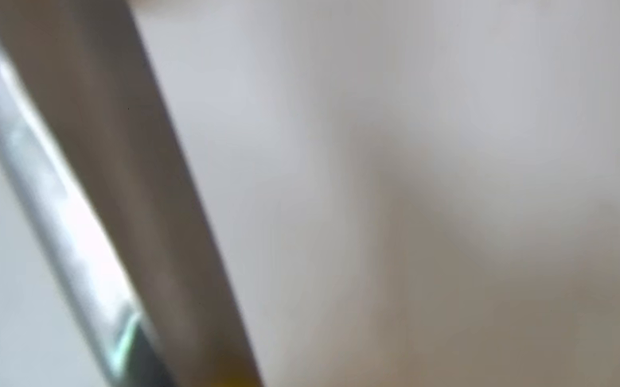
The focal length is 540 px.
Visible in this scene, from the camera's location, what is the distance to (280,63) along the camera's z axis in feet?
0.335

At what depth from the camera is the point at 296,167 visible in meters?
0.103

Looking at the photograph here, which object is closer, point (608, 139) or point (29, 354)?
point (608, 139)

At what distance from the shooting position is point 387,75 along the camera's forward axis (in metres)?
0.096

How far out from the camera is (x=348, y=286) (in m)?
0.102

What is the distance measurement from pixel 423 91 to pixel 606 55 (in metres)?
0.033

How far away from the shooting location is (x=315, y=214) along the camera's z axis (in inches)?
4.05

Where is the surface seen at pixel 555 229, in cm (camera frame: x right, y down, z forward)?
(4.4, 0.6, 8.9)

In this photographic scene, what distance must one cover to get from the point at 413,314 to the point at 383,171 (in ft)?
0.084

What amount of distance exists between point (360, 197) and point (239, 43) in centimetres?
3.3

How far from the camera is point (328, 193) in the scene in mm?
102

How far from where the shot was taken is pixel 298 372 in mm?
107

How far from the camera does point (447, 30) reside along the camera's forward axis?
0.092 m

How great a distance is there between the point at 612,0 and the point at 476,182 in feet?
0.126

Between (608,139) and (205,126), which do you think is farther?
(205,126)

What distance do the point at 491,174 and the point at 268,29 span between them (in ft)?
0.151

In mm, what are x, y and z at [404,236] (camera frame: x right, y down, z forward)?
(18, 7, 98)

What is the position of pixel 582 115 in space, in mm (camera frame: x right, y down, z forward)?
(48, -13, 86)

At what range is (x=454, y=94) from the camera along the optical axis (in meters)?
0.093

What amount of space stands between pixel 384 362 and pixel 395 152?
0.122 feet
